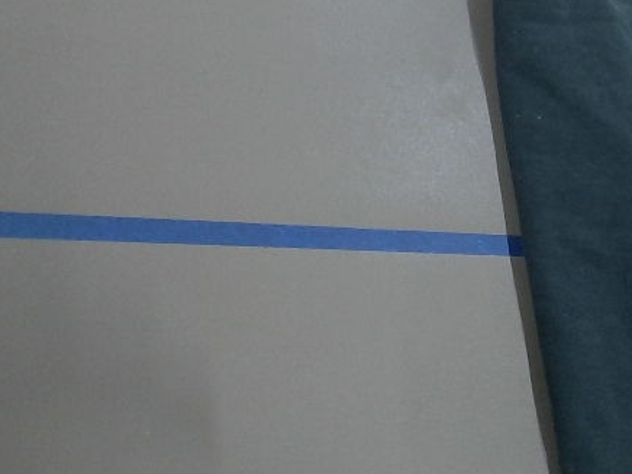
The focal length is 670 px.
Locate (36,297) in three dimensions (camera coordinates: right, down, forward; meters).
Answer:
(-0.101, 0.022, 0.251)

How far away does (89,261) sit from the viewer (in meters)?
0.259

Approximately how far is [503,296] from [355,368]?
77mm

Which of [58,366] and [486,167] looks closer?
[58,366]

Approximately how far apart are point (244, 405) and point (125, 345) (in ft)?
0.161

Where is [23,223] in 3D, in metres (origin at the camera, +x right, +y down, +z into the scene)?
(-0.107, -0.004, 0.257)

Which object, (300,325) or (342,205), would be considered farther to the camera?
(342,205)

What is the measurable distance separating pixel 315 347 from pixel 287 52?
132mm

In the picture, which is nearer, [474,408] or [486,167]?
[474,408]

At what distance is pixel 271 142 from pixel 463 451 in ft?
0.500

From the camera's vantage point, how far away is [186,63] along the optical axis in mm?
293

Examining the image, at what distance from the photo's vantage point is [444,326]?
28.4 centimetres

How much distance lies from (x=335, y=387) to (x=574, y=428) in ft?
0.347

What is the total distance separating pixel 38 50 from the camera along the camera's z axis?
0.280 metres

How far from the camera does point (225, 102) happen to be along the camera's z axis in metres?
0.292

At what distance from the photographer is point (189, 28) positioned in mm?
299

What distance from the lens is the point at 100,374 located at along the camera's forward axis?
248 mm

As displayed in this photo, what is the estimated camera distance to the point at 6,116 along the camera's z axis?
0.269 metres

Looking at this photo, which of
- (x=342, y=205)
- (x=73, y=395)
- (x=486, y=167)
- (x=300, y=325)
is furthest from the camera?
(x=486, y=167)

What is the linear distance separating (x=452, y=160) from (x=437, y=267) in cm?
5.3

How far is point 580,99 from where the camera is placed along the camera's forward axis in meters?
0.320

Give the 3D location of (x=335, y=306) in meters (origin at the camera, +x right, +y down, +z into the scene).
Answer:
(0.008, 0.029, 0.276)

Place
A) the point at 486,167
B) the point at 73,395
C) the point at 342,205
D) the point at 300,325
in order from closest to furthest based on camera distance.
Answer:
the point at 73,395, the point at 300,325, the point at 342,205, the point at 486,167
